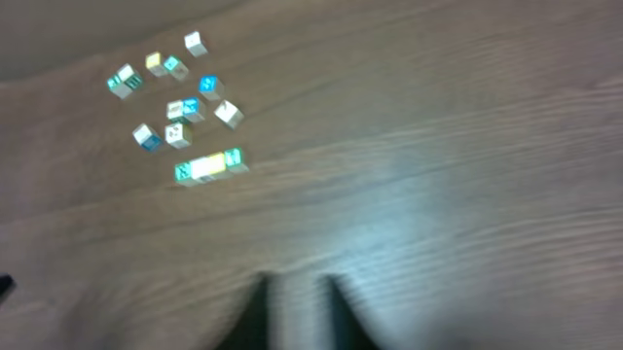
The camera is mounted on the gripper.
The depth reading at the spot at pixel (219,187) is 21 inches.
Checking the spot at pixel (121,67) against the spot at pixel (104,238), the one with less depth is the spot at pixel (104,238).
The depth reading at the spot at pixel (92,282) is 21 inches.
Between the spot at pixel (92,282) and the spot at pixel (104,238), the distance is 3 inches.
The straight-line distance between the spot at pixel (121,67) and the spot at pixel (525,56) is 30 inches.
